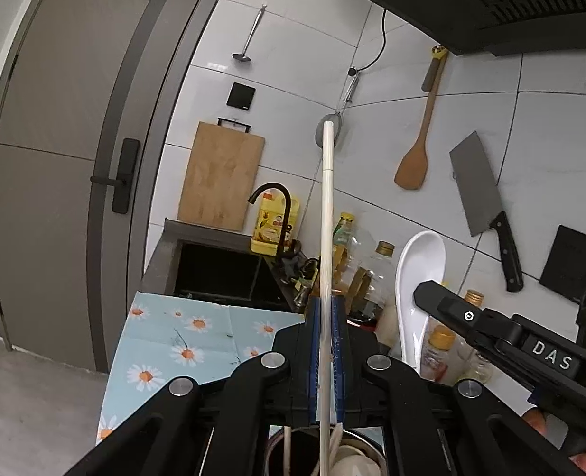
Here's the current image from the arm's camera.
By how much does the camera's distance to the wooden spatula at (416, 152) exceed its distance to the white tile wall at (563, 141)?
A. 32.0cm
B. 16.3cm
A
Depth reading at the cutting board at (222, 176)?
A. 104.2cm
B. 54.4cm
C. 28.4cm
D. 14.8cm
A
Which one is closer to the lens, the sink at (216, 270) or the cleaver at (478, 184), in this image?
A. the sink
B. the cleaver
B
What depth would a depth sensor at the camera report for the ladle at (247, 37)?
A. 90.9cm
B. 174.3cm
A
